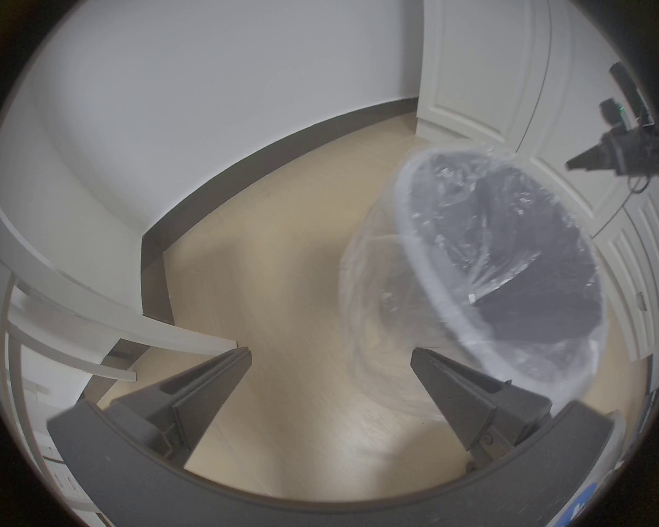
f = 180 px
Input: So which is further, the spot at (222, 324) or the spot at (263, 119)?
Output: I'd go with the spot at (263, 119).
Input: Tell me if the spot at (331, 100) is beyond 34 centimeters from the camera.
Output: yes
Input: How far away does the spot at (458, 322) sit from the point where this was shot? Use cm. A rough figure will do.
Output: It's about 8 centimeters away.
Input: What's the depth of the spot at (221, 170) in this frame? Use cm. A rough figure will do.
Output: It's roughly 45 centimeters from the lens.
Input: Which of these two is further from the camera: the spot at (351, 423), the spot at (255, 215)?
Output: Probably the spot at (255, 215).
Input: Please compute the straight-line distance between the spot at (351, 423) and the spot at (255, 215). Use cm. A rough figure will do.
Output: roughly 52 centimeters
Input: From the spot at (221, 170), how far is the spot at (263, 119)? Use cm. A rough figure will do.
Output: About 20 centimeters, straight-line.
